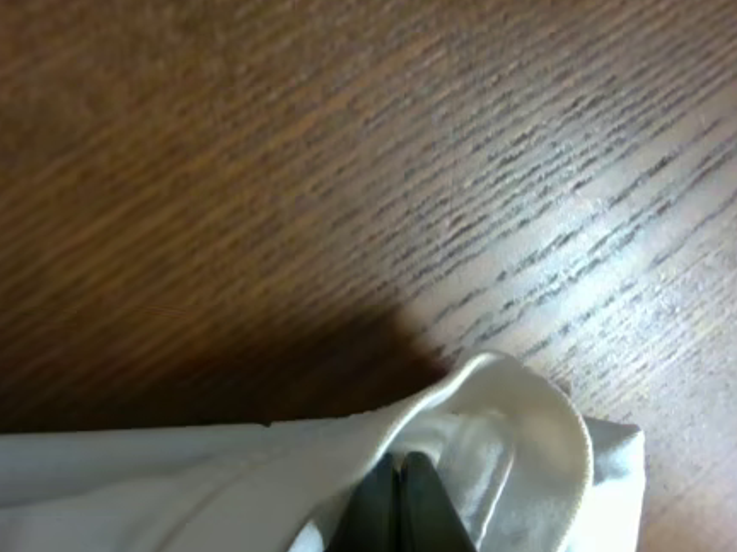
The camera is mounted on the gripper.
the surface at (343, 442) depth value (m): 0.10
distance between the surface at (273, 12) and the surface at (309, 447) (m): 0.07
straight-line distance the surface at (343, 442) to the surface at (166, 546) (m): 0.03
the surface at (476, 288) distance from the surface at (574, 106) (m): 0.04
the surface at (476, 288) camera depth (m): 0.11
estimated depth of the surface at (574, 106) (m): 0.10
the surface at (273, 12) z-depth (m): 0.08
